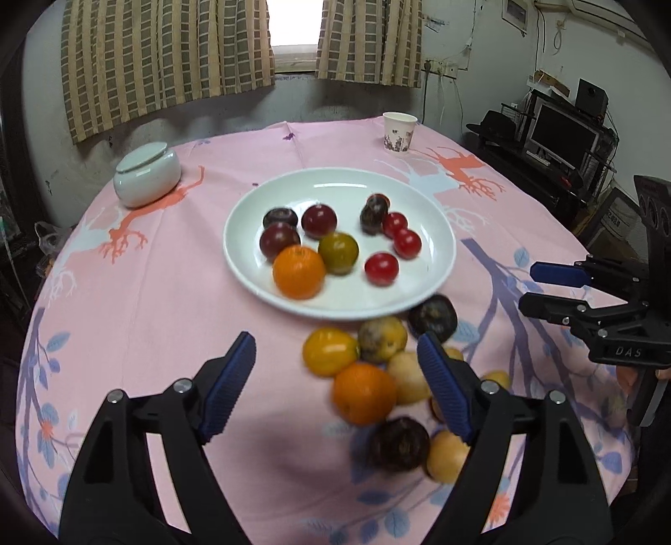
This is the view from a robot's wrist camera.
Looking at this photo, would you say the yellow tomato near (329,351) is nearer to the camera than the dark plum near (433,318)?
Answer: yes
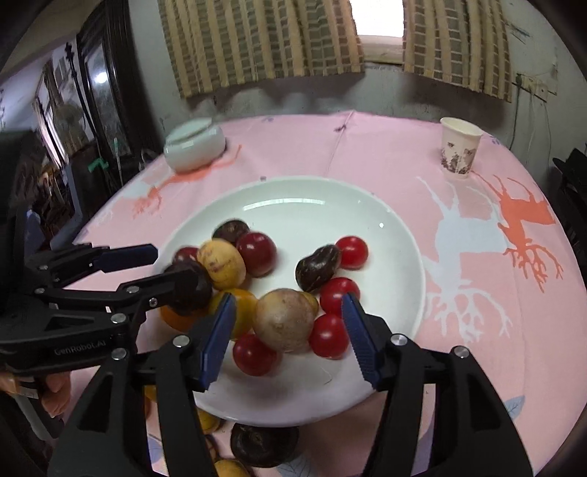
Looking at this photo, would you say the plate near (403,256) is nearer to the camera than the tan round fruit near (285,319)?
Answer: no
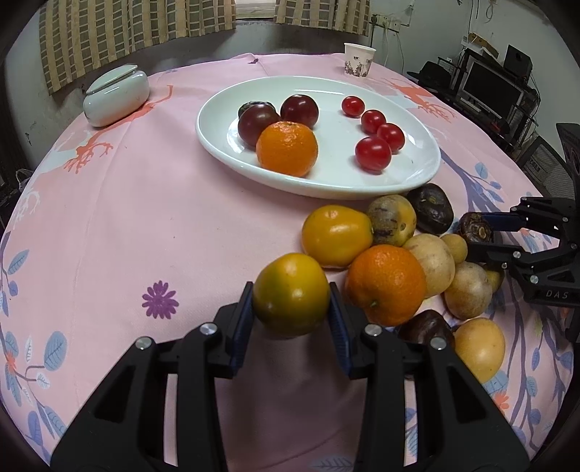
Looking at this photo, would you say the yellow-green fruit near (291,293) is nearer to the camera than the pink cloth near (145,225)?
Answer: yes
